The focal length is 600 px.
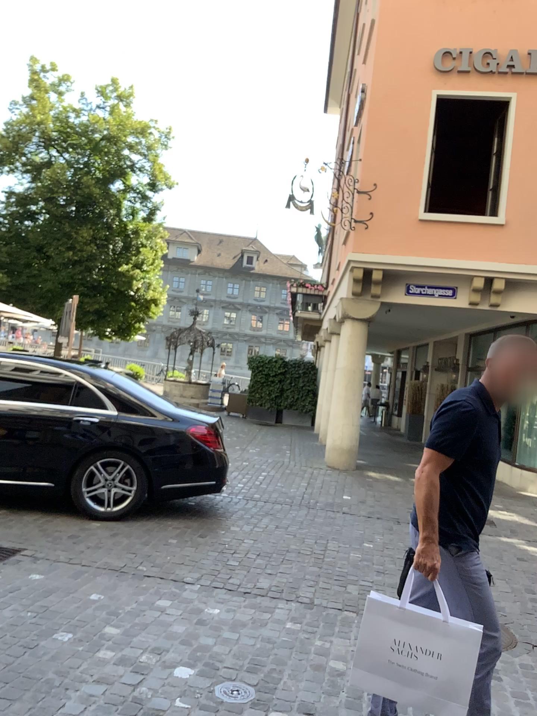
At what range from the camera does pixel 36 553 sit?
14.9 ft

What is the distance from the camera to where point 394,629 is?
7.23 feet

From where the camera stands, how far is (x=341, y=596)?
4246mm

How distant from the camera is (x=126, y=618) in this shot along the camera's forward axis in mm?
3537

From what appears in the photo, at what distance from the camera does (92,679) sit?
2.79 metres

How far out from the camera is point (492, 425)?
2457mm

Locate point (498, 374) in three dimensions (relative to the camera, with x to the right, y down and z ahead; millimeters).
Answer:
(909, 75, 2391)

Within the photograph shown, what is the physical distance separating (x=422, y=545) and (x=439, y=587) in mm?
183

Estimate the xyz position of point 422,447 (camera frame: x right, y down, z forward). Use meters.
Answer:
(0.60, 0.36, 2.35)

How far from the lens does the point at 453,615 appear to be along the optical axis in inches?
90.1

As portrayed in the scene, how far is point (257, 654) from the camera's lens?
3254 mm

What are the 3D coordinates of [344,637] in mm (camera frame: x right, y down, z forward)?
(442, 1674, 3568)

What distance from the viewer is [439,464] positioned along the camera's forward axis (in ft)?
7.79

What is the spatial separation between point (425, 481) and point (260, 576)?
8.49ft
